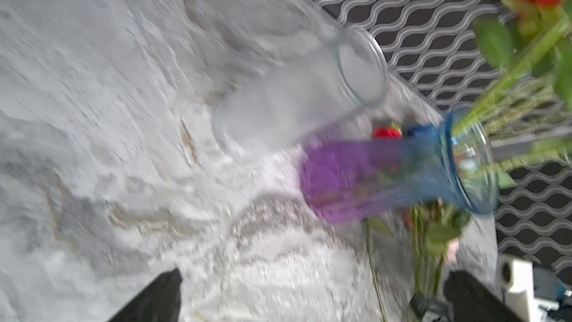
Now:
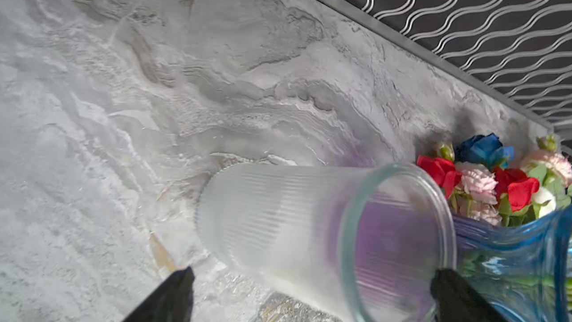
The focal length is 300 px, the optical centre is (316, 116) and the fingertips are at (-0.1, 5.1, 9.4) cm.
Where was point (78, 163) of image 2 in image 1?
[139, 58]
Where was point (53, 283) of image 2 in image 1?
[114, 132]
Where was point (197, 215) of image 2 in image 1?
[213, 119]
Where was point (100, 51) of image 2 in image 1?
out of view
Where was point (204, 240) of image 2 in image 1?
[217, 137]
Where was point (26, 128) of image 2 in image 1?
[110, 25]
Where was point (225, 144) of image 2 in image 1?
[236, 77]
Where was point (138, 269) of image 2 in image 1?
[170, 142]
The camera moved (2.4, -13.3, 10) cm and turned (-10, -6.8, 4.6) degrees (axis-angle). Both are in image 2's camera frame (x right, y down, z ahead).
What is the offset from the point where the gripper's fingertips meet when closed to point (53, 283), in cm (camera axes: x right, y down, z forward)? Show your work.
Same point in image 1: (114, 132)
Lens distortion: small
With the camera's turn undone = (114, 132) rotated by (10, 6.8, -4.6) degrees = (162, 94)
Shift in y = 94 − 283 = -189 px
Pixels from centre = 94 − 116 = -22 px
Depth = (focal length × move down − pixels from centre × move ahead) ÷ shift = (300 × (-13.3) − (-22) × 10) ÷ (-189) = (-3990 − (-220)) ÷ (-189) = -3770 ÷ (-189) = 19.9 cm
Right of the camera ≈ -17.5 cm
Down from the camera ≈ 10.4 cm
From the fingertips = (right, down, depth) − fingertips = (-17.5, 10.4, 19.9) − (-0.1, 5.1, 9.4) = (-17.4, 5.3, 10.5) cm
Between the fingers? no
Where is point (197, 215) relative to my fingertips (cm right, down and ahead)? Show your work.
Same point in image 1: (213, 119)
Lens distortion: small
With the camera's turn undone = (213, 119) rotated by (10, 6.8, -4.6) degrees = (249, 74)
Shift in y = 74 − 215 = -141 px
Pixels from centre = 74 − 116 = -42 px
Depth = (focal length × move down − pixels from centre × move ahead) ÷ shift = (300 × (-13.3) − (-42) × 10) ÷ (-141) = (-3990 − (-420)) ÷ (-141) = -3570 ÷ (-141) = 25.3 cm
Right of the camera ≈ -10.1 cm
Down from the camera ≈ 7.8 cm
From the fingertips = (right, down, depth) − fingertips = (-10.1, 7.8, 25.3) − (-0.1, 5.1, 9.4) = (-10.0, 2.7, 15.9) cm
Between the fingers? no
